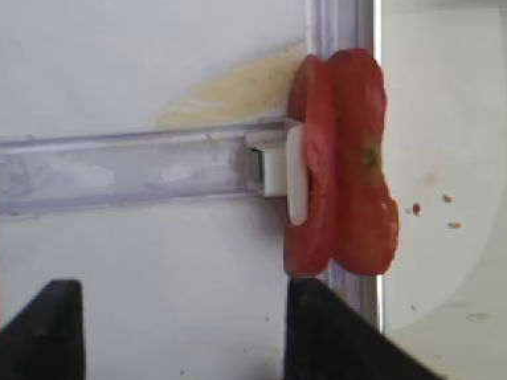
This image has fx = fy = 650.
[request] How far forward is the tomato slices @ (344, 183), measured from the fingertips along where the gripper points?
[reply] It's 5.2 in.
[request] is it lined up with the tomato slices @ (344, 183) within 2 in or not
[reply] no
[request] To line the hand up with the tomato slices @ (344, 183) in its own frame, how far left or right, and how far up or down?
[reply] Move 2.5 in right and 1.0 in down.
